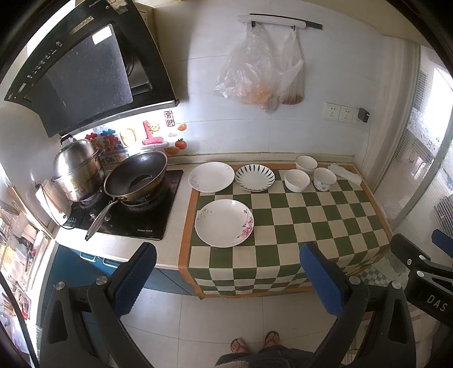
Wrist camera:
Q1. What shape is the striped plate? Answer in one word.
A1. Round

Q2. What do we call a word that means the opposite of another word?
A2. A word that means the opposite of another is called an antonym.

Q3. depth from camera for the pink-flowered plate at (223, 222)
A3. Estimated at 629mm.

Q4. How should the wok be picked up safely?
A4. Grip it by its long handle and keep it level, in case it is hot or has something in it.

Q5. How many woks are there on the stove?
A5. There is one wok on the stove.

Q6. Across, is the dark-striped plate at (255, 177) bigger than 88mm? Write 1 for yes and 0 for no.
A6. 1

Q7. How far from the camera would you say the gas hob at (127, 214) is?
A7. About 668mm.

